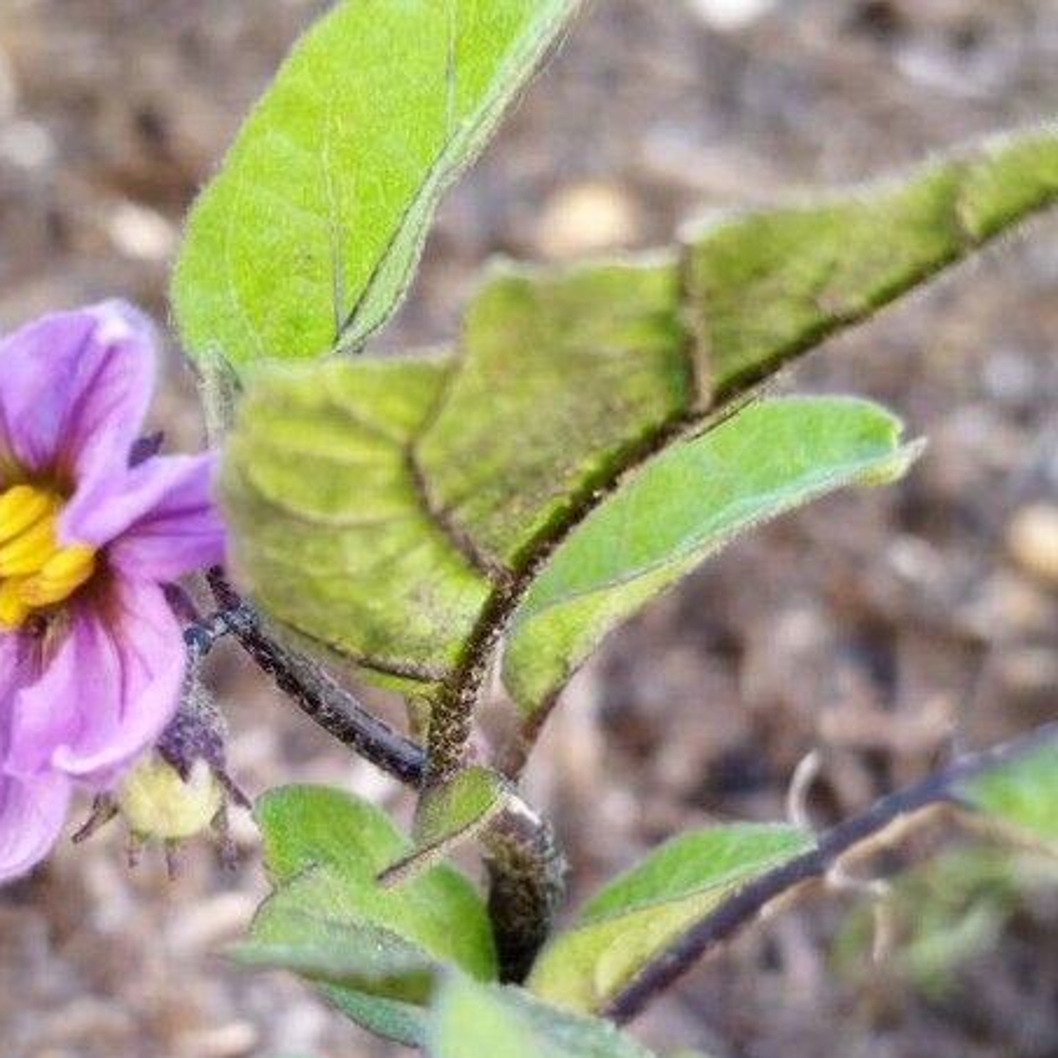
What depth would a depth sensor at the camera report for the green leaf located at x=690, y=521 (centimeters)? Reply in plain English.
Somewhere near 24.7 cm.

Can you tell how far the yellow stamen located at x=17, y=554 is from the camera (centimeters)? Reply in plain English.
24.0 cm, roughly.

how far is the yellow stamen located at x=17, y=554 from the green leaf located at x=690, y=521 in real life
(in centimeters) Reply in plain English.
I get 5.0 cm.

